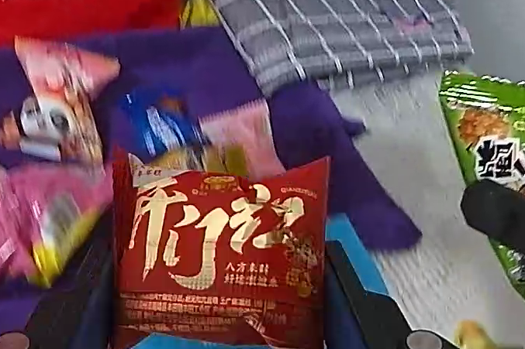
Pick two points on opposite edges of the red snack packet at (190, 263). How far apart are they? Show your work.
Actual size: about 4.7 cm
Edge pixels: (115, 262), (322, 265)
Size in pixels = sqrt((322 - 115)^2 + (265 - 262)^2) = 207 px
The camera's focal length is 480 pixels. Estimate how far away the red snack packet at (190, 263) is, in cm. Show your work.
Depth = focal length * actual size / size in pixels = 480 * 4.7 / 207 = 10.9 cm
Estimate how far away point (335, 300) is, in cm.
9.4
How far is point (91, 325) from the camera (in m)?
0.09
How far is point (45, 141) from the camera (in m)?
0.32
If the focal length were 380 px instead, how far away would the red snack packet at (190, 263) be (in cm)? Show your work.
Depth = focal length * actual size / size in pixels = 380 * 4.7 / 207 = 8.6 cm
